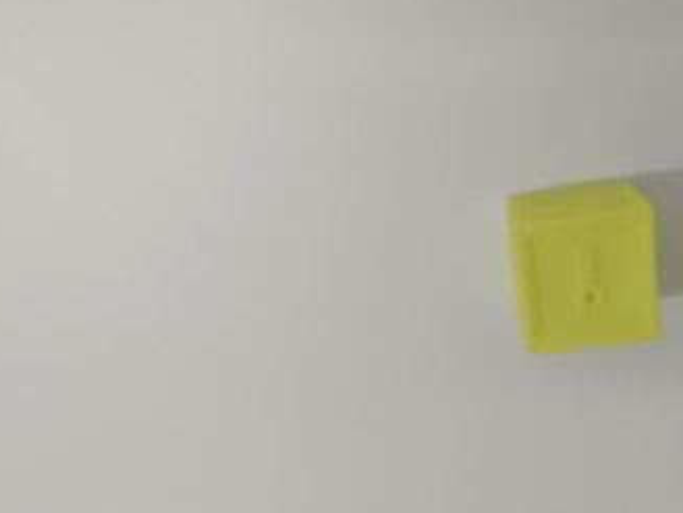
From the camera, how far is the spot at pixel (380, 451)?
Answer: 47.7 cm or so.
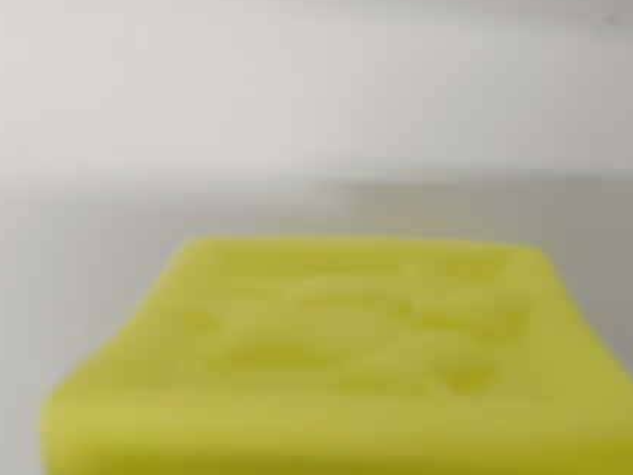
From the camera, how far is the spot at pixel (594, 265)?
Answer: 14.4 cm or so.
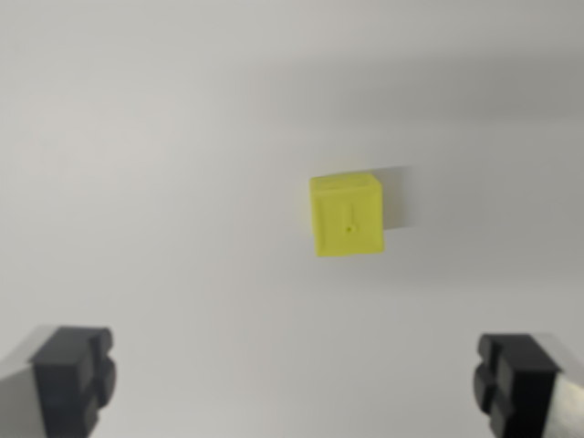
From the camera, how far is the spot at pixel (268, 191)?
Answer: 40.0 cm or so.
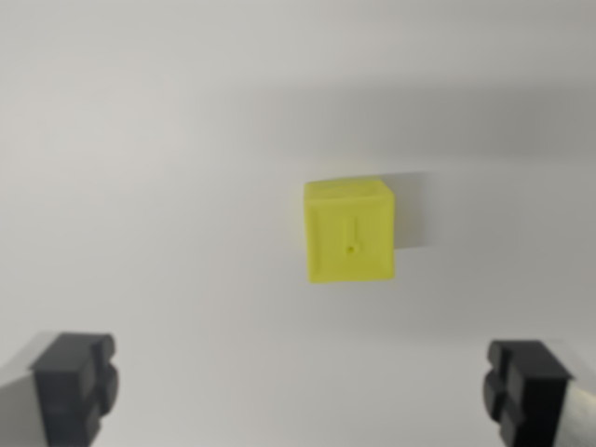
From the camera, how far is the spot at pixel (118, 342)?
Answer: 36.3 cm or so.
